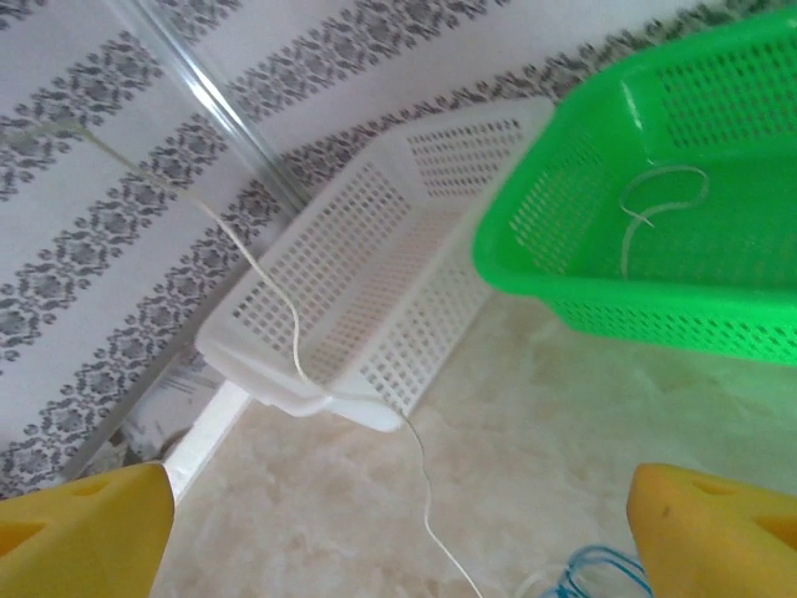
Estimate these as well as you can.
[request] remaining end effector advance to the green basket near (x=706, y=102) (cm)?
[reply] Around 35.1 cm forward.
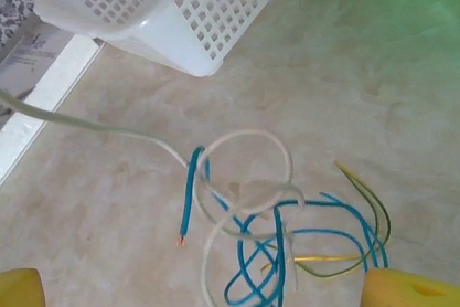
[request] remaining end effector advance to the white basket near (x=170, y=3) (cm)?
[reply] Around 25.2 cm forward.
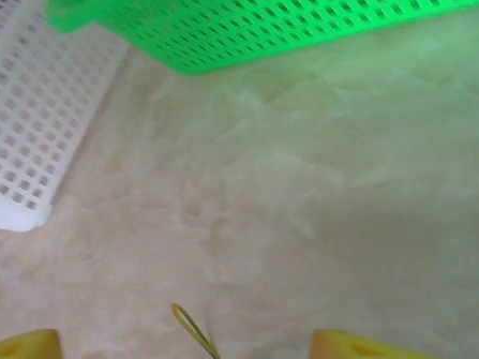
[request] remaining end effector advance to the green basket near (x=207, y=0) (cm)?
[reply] Around 15.6 cm forward.
